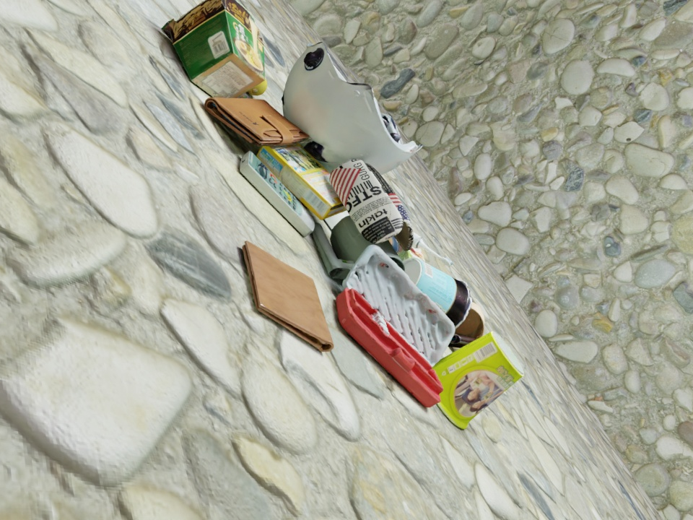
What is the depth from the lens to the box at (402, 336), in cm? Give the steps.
Edges: (341, 285), (442, 386)
Real span across the view ≈ 19.4 cm
Span in the image = √((442 - 341)² + (386 - 285)²) = 143 px
Focal length ≈ 660 px
Distance = focal length · real span / span in the image = 660 · 19.4 / 143 = 89.5 cm
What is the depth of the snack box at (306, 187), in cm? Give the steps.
Edges: (263, 146), (332, 216)
Real span across the view ≈ 14.5 cm
Span in the image = √((332 - 263)² + (216 - 146)²) = 98 px
Distance = focal length · real span / span in the image = 660 · 14.5 / 98 = 97.7 cm
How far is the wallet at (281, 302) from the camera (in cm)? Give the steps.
Edges: (245, 242), (330, 350)
Real span across the view ≈ 14.8 cm
Span in the image = √((330 - 245)² + (350 - 242)²) = 137 px
Distance = focal length · real span / span in the image = 660 · 14.8 / 137 = 71.3 cm
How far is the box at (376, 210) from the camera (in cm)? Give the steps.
Edges: (349, 161), (405, 250)
Real span across the view ≈ 15.3 cm
Span in the image = √((405 - 349)² + (250 - 161)²) = 105 px
Distance = focal length · real span / span in the image = 660 · 15.3 / 105 = 96.2 cm
